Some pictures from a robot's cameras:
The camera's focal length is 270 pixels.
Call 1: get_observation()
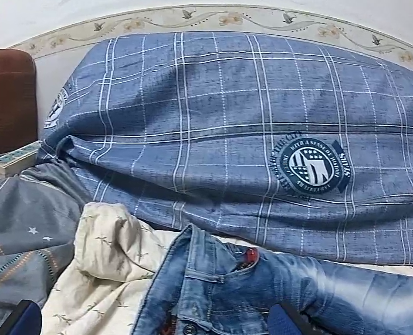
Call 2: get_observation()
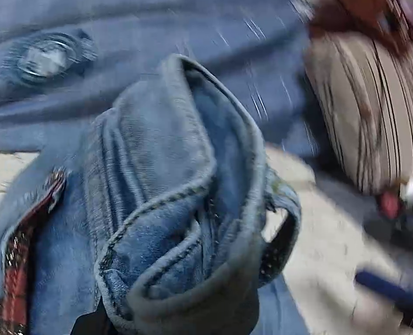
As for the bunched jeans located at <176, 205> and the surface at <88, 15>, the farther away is the surface at <88, 15>.
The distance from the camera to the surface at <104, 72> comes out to 40.1 cm.
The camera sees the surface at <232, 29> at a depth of 49.3 cm.
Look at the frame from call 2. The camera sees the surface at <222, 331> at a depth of 5.9 cm.
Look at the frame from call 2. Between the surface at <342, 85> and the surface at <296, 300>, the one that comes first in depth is the surface at <296, 300>.
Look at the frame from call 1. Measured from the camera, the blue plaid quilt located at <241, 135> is 50.5 cm away.
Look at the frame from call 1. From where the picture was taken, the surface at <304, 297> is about 27.3 cm away.
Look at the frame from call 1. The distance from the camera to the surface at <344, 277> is 35.6 cm.
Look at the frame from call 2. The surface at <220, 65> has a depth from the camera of 47.1 cm.
